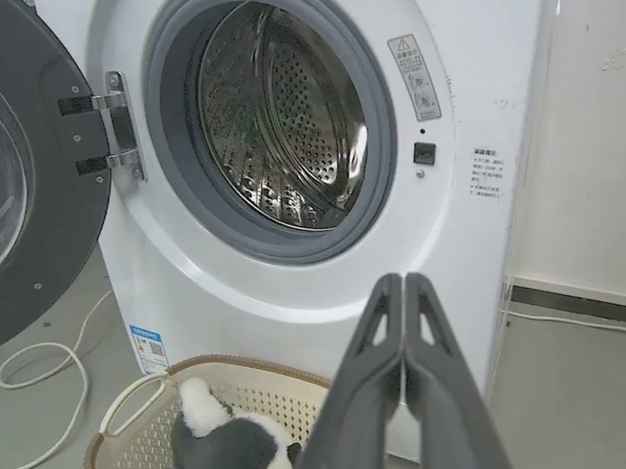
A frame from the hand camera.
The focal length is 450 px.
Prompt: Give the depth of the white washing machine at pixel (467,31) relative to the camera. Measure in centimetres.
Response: 36.8 centimetres

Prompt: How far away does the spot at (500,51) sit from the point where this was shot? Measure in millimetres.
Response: 360 millimetres

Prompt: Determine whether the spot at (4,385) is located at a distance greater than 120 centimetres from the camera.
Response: no

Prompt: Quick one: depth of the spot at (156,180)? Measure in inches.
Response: 25.7 inches

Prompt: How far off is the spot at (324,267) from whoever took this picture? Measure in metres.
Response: 0.566 metres

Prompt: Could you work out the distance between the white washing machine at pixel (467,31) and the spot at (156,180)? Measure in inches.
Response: 17.8 inches

